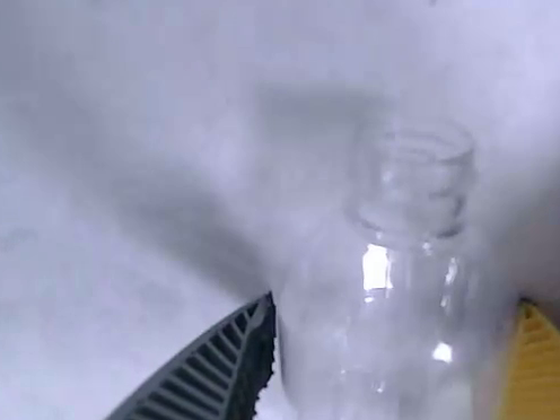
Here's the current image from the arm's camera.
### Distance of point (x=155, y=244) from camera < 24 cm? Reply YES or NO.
YES

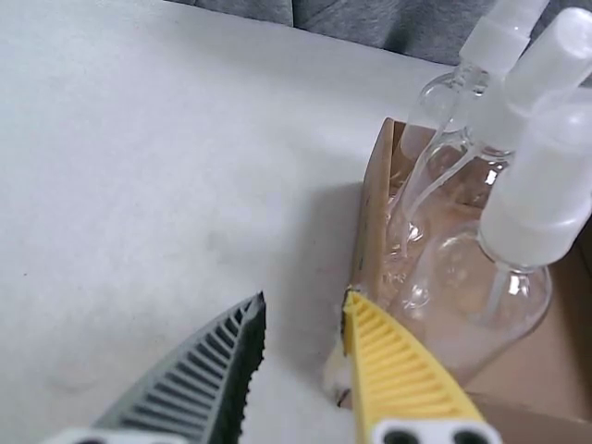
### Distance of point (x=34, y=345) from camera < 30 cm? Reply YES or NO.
YES

